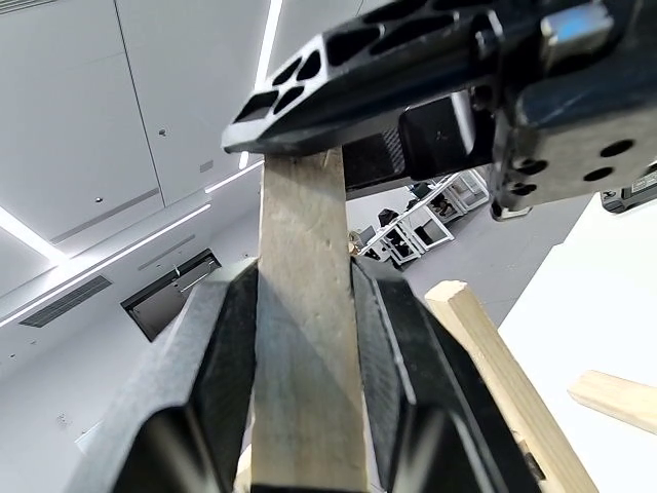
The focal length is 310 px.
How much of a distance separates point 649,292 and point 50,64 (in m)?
2.305

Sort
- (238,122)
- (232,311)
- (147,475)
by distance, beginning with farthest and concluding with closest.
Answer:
(238,122) > (232,311) > (147,475)

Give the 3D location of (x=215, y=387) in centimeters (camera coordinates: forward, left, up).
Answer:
(6.1, 2.1, -2.6)

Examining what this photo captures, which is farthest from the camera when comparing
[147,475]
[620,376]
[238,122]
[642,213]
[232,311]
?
[642,213]

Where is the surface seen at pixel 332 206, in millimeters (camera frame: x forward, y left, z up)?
(100, -3, 16)

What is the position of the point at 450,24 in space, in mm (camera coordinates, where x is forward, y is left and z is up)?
(77, -32, 57)

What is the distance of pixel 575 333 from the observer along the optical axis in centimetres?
38.9

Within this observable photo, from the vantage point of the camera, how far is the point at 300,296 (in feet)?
0.287

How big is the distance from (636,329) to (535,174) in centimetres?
38.0

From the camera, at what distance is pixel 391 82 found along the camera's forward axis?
79mm

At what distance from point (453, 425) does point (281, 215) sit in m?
0.070

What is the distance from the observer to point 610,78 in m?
0.064

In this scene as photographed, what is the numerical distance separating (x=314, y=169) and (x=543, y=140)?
0.062 m

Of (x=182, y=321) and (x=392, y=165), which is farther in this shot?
(x=392, y=165)

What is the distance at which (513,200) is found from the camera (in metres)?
0.098

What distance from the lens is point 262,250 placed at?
93 millimetres

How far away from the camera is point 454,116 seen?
0.126m

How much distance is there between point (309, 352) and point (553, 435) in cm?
16.7

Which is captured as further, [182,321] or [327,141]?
[327,141]

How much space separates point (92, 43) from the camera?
157.9 cm

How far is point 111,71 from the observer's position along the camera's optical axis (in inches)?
69.60
